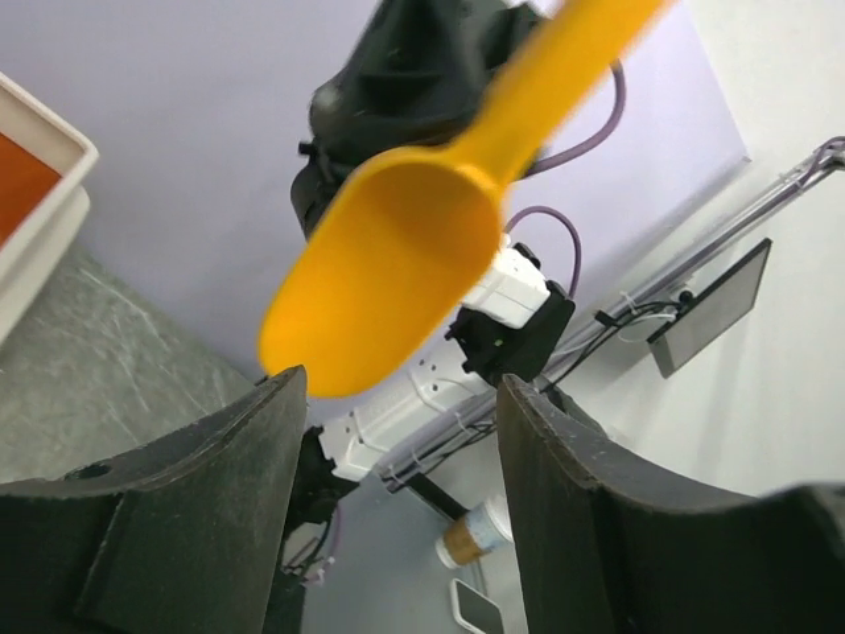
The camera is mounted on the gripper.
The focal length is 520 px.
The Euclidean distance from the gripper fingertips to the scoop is 56 mm.
